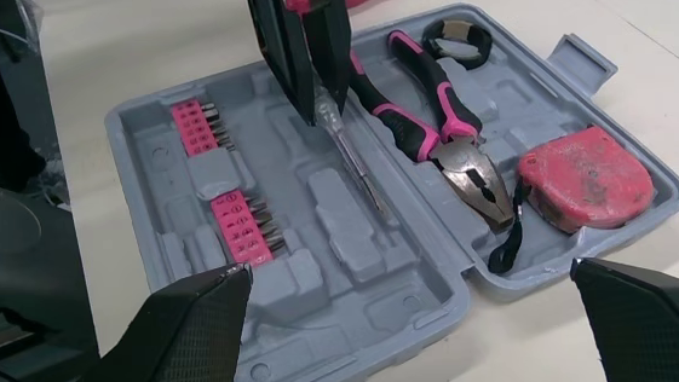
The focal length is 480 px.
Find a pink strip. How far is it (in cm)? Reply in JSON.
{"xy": [236, 223], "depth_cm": 22.6}
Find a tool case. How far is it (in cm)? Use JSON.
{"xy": [362, 289], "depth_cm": 22.2}
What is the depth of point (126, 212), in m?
0.26
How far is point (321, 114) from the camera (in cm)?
24.0
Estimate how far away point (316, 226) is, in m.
0.24
